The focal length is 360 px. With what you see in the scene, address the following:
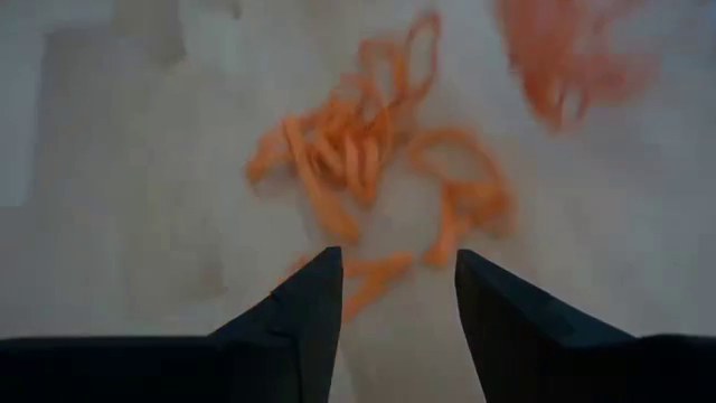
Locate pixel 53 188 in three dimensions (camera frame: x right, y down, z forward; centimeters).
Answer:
(-16.0, -0.7, 18.6)

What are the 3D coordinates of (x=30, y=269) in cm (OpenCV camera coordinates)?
(-15.3, 3.1, 16.6)

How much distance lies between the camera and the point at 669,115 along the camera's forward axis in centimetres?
24.2

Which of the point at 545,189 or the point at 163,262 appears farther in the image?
the point at 545,189

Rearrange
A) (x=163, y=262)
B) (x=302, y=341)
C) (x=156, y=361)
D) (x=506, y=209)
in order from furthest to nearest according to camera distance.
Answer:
(x=506, y=209) > (x=163, y=262) > (x=302, y=341) > (x=156, y=361)

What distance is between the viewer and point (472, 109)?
0.232 m

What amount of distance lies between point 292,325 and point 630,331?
0.597 feet

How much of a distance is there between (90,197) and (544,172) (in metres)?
0.249

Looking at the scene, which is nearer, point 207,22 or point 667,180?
point 667,180

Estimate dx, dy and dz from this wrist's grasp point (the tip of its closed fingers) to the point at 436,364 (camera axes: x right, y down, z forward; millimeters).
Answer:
(22, 52, 50)

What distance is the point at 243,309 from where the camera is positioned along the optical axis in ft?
0.539

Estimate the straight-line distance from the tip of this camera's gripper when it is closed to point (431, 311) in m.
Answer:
0.072

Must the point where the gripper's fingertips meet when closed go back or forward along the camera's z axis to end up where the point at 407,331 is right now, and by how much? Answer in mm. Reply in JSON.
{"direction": "forward", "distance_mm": 56}

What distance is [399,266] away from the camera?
0.179 metres

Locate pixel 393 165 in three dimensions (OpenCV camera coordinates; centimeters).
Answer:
(1.8, -2.1, 20.7)

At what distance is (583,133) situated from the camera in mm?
229

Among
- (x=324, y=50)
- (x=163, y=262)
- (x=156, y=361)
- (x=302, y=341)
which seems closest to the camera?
(x=156, y=361)

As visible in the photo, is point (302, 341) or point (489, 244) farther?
point (489, 244)

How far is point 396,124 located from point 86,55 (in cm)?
20.4

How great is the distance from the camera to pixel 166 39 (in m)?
0.243

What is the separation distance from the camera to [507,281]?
8.0 centimetres

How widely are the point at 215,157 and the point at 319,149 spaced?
0.058 m

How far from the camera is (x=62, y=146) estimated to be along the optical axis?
0.198 metres

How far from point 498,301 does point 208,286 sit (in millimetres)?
137

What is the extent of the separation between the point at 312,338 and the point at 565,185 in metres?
0.191

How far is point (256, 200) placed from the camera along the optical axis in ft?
0.625

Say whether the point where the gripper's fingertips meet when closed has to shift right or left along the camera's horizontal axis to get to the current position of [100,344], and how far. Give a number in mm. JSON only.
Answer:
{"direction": "left", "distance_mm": 37}
